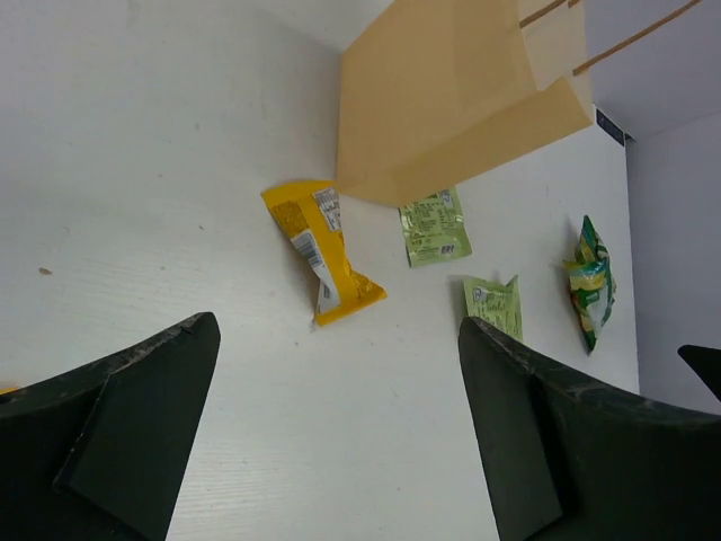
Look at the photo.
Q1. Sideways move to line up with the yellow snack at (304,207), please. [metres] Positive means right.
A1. -0.036

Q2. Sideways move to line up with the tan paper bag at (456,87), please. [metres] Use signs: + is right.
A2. 0.076

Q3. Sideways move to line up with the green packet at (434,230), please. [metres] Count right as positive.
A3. 0.093

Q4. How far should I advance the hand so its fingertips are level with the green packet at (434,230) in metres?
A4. 0.261

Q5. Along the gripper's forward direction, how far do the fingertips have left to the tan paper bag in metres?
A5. 0.210

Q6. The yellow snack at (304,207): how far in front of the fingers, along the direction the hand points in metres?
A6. 0.199

